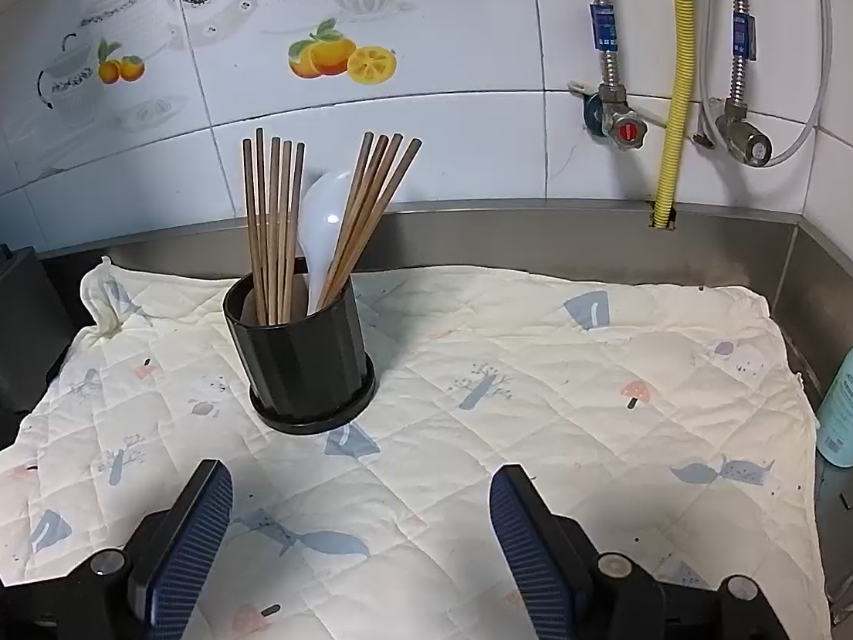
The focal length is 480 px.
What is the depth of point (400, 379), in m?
0.423
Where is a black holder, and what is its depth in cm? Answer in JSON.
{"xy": [310, 370], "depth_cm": 35.6}
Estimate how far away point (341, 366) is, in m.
0.371
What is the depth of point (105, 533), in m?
0.329
